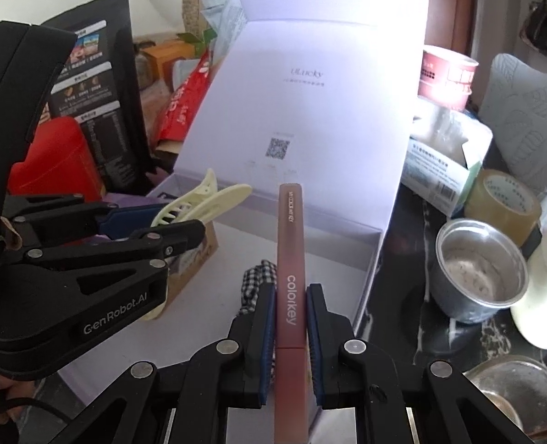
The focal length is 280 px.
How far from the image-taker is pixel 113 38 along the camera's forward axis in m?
0.23

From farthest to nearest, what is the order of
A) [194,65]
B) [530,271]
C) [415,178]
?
[194,65] > [415,178] > [530,271]

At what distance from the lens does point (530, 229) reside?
0.754 ft

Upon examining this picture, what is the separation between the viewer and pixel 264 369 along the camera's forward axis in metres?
0.07

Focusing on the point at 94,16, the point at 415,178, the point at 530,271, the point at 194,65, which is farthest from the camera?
the point at 194,65

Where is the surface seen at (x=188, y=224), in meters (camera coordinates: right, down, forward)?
(-0.051, 0.001, 0.163)

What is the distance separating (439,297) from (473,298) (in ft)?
0.14

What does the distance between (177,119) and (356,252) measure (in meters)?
0.24

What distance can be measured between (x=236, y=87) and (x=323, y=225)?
0.582 feet

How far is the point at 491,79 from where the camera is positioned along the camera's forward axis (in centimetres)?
48.9

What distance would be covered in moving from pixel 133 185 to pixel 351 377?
14.17 inches

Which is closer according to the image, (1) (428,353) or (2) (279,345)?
(2) (279,345)

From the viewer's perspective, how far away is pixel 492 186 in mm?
279

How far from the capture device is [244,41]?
0.966 ft

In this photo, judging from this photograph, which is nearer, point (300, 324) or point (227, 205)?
point (300, 324)

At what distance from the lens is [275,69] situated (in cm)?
27.0

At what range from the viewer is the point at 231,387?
0.07m

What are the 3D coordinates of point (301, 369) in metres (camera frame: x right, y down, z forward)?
(0.010, 0.056, 0.096)

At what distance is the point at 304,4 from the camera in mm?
254

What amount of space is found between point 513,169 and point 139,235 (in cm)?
60.5

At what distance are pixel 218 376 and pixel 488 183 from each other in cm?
36.8

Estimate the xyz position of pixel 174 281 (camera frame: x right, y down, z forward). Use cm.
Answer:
(-8.7, 5.2, 23.2)

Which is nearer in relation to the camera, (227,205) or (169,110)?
(227,205)
